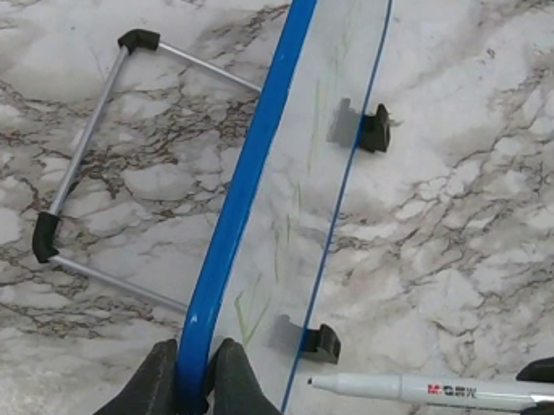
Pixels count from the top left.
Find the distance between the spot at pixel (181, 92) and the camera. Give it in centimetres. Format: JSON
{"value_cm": 38.7}

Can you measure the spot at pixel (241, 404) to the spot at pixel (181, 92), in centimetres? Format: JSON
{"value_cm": 30.8}

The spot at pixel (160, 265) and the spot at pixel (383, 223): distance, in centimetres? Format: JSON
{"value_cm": 14.1}

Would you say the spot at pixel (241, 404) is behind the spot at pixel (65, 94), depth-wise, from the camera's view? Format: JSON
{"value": false}

